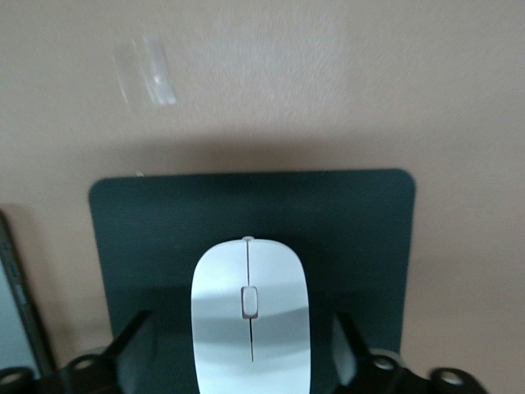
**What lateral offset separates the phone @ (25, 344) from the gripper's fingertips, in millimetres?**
Left: 113 millimetres.

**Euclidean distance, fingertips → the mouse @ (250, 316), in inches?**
About 0.5 inches.

